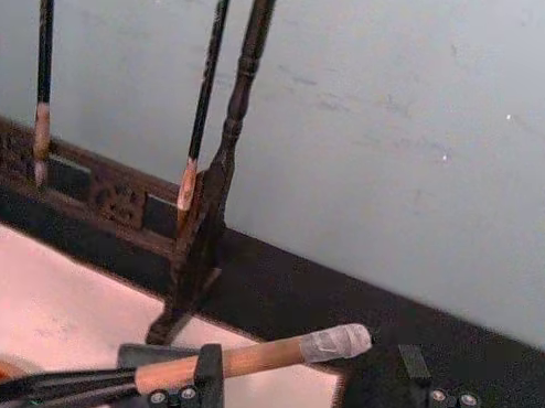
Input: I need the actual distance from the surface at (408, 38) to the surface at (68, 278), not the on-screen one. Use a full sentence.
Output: The Euclidean distance from the surface at (408, 38) to the surface at (68, 278) measures 349 millimeters.
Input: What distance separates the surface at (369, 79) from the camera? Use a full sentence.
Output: The estimated depth of the surface at (369, 79) from the camera is 400 millimeters.
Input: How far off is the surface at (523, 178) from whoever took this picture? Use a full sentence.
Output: In camera coordinates, the surface at (523, 178) has a depth of 385 millimeters.
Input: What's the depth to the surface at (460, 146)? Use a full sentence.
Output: Seen from the camera, the surface at (460, 146) lies at a depth of 394 millimeters.
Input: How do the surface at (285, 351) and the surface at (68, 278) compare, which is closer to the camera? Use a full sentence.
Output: Of the surface at (285, 351) and the surface at (68, 278), the lower depth value goes to the surface at (285, 351).
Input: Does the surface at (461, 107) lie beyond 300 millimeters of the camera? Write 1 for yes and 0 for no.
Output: 1
